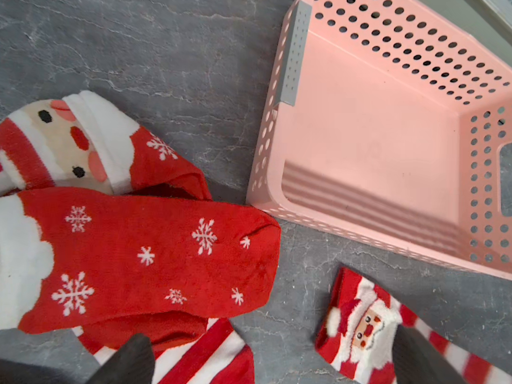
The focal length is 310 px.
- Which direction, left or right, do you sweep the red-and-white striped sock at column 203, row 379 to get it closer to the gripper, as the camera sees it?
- Right.
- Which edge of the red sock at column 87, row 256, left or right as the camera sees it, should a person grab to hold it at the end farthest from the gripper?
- Left.
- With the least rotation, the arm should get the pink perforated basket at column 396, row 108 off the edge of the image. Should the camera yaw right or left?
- Left.
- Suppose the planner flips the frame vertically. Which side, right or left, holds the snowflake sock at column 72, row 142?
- Left.
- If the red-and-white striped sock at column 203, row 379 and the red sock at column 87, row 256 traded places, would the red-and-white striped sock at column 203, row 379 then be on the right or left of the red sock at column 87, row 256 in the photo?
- Left.
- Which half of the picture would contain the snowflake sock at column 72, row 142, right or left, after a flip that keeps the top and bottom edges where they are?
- Right.
